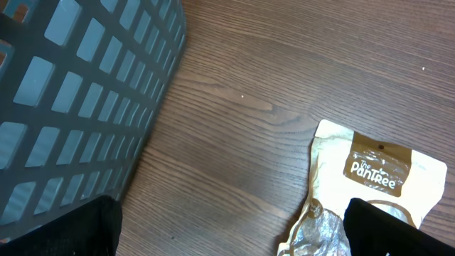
To reach the grey lattice basket @ x=90, y=50, the hand has to go left.
The left-right offset of the tan Pantree snack pouch @ x=367, y=169 with respect to the end effector is 0.166 meters right.
The axial distance from the jaws to the tan Pantree snack pouch @ x=367, y=169 is 0.154 meters.
In the gripper's forward direction, the gap from the tips to the grey lattice basket @ x=90, y=50 measures 0.086 meters.
